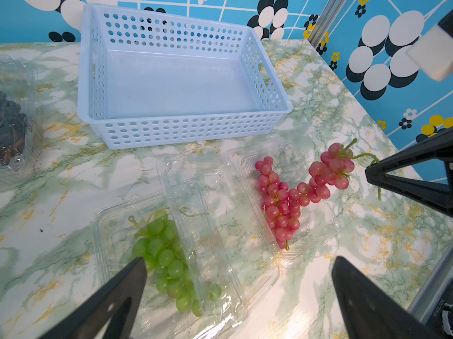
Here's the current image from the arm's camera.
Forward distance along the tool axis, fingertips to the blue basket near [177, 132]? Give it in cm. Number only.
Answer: 24.6
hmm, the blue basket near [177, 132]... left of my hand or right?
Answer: left
